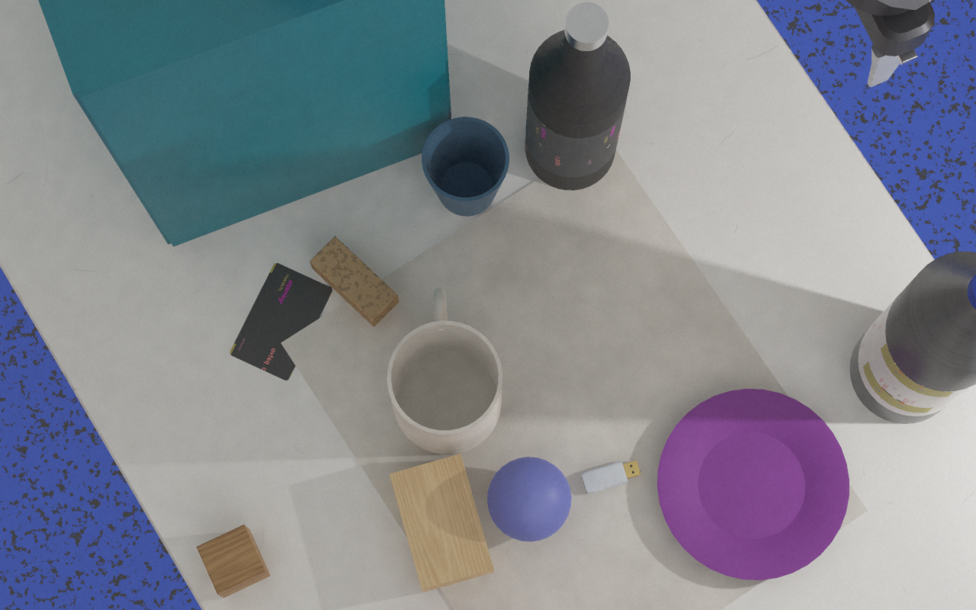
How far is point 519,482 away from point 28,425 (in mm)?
1018

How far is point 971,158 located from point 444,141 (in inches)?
41.53

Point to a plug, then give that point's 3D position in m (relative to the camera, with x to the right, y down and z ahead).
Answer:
(609, 476), at (0.098, 0.138, 1.656)

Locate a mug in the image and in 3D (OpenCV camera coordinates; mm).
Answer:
(445,384), at (-34, 65, 1675)

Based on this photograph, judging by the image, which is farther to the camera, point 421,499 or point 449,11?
point 449,11

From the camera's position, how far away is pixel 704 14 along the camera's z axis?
1.75 m

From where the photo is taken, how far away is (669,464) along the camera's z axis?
1651 mm

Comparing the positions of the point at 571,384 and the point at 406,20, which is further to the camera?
the point at 571,384

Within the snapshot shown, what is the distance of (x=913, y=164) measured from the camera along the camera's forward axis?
250.9 centimetres

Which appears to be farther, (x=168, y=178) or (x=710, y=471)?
(x=710, y=471)

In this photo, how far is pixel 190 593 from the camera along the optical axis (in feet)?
7.87

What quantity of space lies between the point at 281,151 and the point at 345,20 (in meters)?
0.23

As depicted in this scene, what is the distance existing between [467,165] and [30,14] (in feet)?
1.30

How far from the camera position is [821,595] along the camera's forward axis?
1.65 meters

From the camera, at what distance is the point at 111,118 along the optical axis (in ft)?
4.50

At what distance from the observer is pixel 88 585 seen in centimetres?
240.1

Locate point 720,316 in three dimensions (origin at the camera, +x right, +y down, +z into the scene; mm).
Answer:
(191, 9, 1691)

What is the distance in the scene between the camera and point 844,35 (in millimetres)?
2544

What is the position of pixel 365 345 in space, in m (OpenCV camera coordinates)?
(-0.100, 0.033, 1.686)
